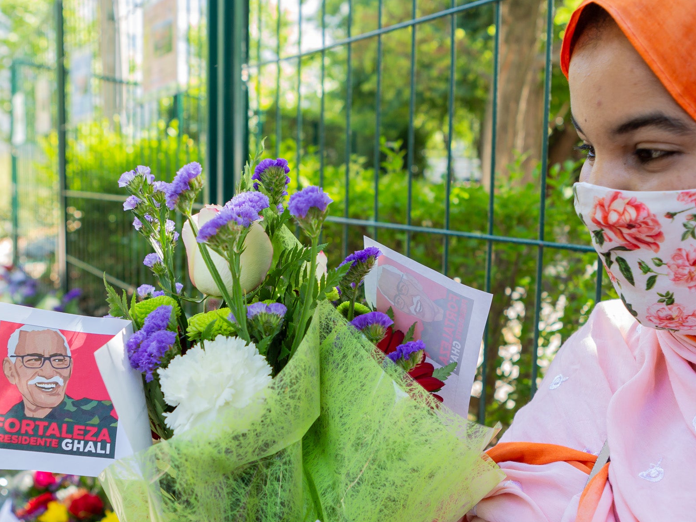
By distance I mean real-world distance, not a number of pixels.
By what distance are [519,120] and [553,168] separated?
180 cm

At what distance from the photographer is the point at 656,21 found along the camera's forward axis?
0.83 metres

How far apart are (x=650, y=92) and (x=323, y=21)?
1765 mm

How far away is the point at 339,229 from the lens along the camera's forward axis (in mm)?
2807

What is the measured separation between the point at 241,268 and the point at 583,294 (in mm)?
1884

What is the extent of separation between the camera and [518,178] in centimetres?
318

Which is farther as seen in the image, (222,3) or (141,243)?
(141,243)

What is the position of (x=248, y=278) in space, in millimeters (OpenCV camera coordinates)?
(-129, 23, 946)

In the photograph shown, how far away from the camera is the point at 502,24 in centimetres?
517

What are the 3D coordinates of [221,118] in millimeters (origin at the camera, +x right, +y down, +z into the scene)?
(-515, -580, 2984)

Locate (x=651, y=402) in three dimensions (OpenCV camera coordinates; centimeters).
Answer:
(43, 20, 99)

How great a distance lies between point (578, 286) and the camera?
2565 mm

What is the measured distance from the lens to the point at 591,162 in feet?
3.22

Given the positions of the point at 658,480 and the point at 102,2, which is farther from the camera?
the point at 102,2

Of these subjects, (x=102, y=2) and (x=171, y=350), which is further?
(x=102, y=2)

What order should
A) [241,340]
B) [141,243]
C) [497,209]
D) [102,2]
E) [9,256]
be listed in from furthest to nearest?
[9,256] → [102,2] → [141,243] → [497,209] → [241,340]

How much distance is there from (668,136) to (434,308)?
396 millimetres

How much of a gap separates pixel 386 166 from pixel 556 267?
1.04 m

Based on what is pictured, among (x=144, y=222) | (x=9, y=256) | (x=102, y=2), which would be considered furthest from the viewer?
(x=9, y=256)

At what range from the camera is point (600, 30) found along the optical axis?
89 centimetres

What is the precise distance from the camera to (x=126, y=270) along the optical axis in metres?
4.12

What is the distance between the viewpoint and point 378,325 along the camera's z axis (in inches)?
38.5

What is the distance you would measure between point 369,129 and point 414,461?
9.34 metres
